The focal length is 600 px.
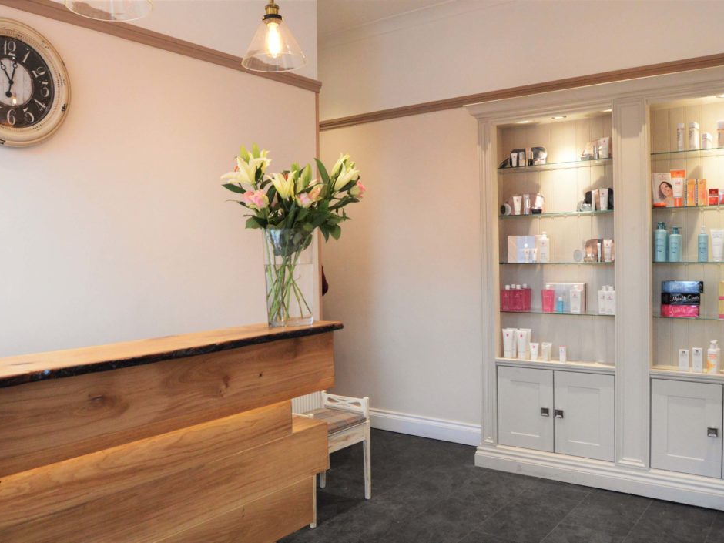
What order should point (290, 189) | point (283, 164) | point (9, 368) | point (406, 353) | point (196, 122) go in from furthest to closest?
point (406, 353)
point (283, 164)
point (196, 122)
point (290, 189)
point (9, 368)

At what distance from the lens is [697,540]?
3.08 metres

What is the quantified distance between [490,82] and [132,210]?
285cm

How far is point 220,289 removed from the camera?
3.65 metres

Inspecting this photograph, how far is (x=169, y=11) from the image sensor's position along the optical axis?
11.0 feet

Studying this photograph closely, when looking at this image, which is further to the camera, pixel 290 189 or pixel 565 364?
pixel 565 364

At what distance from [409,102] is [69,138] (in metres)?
2.88

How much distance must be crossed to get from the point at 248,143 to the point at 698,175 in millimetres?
2818

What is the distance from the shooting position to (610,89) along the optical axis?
373cm

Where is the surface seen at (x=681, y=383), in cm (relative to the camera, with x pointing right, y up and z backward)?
(189, -67, -359)

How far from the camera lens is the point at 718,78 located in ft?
11.3

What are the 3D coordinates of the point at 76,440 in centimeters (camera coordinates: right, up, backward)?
(-77, -45, -160)

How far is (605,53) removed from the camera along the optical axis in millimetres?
4106

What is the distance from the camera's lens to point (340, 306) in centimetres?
546

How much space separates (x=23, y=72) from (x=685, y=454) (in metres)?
4.04

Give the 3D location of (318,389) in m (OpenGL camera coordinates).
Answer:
(-0.17, -0.47, -2.36)

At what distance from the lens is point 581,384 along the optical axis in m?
3.89

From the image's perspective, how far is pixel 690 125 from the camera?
12.1 feet

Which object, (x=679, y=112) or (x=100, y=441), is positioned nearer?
(x=100, y=441)

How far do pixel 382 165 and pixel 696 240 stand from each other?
97.3 inches

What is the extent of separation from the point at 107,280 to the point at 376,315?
265 centimetres

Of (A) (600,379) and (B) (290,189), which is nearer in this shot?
(B) (290,189)

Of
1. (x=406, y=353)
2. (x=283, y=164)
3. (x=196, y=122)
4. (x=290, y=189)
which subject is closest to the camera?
(x=290, y=189)
